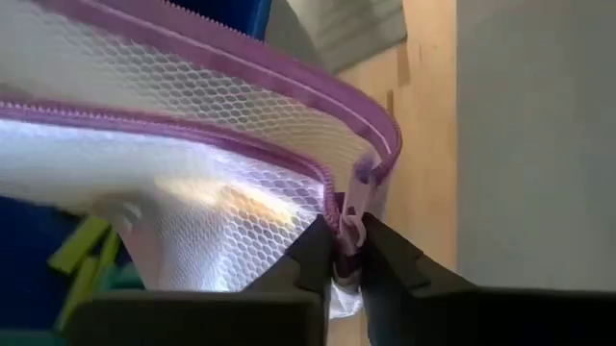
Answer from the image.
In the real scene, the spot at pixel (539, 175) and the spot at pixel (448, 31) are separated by 5.5 inches, point to point.
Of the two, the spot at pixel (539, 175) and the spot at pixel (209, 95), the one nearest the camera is the spot at pixel (209, 95).
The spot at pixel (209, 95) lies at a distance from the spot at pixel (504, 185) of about 6.2 inches.
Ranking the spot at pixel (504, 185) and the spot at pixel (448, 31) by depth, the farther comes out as the spot at pixel (448, 31).
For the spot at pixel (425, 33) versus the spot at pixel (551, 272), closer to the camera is the spot at pixel (551, 272).
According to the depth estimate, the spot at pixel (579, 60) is 7.0 inches from the camera.
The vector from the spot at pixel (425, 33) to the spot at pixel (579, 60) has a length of 4.4 inches.
